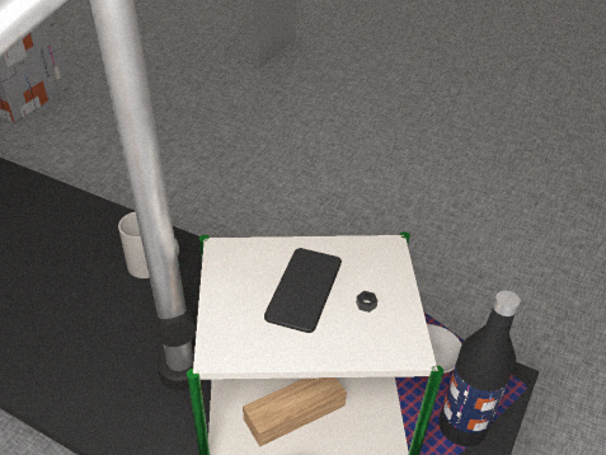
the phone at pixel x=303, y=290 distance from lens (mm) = 931
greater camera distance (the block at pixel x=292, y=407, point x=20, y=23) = block at pixel x=292, y=407
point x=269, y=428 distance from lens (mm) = 999
